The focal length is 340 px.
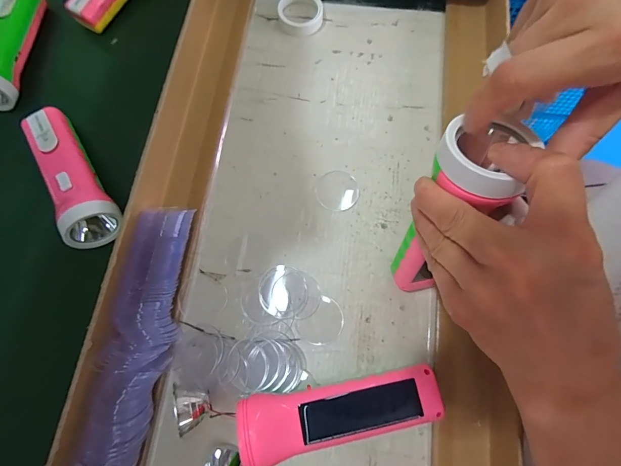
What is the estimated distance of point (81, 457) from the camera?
247 millimetres

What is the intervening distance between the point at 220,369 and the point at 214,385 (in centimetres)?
1.3

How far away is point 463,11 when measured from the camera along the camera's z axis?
407 mm

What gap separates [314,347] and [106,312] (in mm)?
173

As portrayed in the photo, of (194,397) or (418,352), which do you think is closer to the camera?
(194,397)

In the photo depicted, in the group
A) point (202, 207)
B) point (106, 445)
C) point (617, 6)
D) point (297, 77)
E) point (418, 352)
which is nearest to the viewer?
point (617, 6)

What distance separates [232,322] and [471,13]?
440 millimetres

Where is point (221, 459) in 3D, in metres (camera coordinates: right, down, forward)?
(-0.070, 0.179, 0.271)

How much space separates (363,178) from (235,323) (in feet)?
0.62

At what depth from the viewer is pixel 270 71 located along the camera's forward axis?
39.2 centimetres

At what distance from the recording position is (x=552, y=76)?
145 mm

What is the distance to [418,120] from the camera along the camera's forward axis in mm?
370

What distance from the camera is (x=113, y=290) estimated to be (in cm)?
27.6

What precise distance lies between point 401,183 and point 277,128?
14.4 cm

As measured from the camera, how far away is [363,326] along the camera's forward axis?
1.026 feet

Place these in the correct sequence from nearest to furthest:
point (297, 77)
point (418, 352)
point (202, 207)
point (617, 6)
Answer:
point (617, 6) → point (418, 352) → point (202, 207) → point (297, 77)

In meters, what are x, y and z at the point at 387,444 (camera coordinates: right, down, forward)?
(0.064, 0.175, 0.285)

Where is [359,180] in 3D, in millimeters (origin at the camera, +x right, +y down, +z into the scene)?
(50, -54, 352)

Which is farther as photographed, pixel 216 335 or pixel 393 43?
pixel 393 43

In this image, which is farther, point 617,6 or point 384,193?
point 384,193

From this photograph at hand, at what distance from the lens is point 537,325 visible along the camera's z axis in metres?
0.16

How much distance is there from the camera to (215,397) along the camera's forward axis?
0.940 ft

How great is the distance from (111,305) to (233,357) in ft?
0.35
